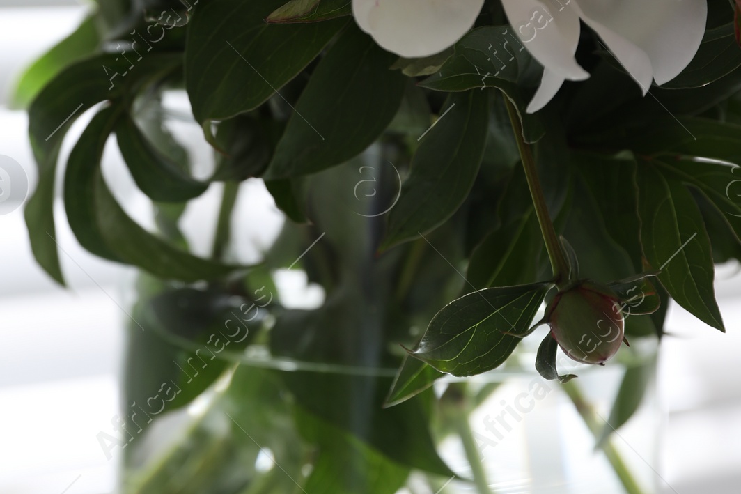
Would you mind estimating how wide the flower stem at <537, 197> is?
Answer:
0.4 cm.
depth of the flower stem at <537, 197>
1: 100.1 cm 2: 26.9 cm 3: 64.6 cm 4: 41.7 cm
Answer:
3
